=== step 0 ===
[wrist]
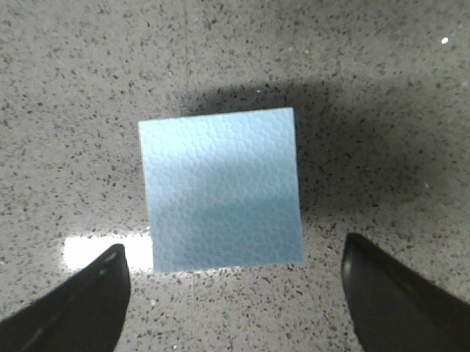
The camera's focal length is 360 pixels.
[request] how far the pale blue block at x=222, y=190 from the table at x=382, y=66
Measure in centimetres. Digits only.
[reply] 11.7
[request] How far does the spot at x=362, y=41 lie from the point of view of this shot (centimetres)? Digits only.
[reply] 19.4
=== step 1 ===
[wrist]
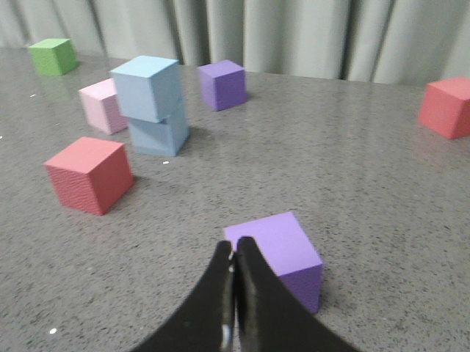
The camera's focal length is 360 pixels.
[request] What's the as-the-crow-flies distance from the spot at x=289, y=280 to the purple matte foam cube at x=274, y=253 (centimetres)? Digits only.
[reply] 2.2
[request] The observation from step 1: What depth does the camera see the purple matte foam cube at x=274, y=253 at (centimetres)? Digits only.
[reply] 27.5
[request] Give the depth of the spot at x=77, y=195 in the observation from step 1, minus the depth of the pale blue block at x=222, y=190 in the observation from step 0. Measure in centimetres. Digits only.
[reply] 26.6
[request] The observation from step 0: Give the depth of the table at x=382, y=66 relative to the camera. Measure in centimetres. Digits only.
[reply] 19.4
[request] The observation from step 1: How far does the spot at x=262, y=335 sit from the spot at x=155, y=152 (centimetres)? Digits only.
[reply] 45.8
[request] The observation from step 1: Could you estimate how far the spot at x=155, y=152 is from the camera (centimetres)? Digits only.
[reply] 50.6
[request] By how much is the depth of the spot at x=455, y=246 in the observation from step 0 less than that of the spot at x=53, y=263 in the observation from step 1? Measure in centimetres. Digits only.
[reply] 16.3
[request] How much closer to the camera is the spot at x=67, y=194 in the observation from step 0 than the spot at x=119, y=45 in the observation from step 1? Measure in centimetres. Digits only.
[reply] 65.3
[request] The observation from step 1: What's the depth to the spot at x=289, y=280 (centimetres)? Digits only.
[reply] 26.4
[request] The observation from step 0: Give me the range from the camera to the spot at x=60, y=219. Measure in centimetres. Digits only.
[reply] 20.6
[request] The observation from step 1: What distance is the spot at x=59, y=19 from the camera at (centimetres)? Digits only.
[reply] 87.5
